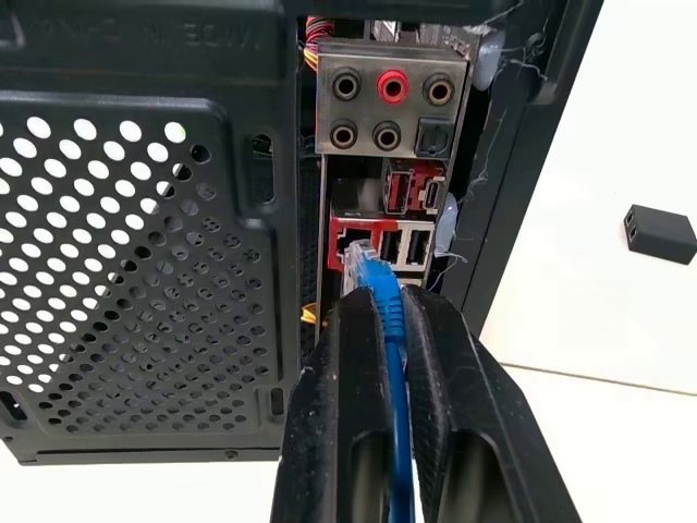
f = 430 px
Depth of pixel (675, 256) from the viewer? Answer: About 32.1 cm
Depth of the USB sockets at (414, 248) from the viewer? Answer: About 13.1 cm
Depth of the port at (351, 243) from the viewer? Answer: About 12.5 cm
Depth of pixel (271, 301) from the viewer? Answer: About 13.8 cm
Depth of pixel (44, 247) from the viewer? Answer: About 12.0 cm
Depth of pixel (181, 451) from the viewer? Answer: About 19.0 cm
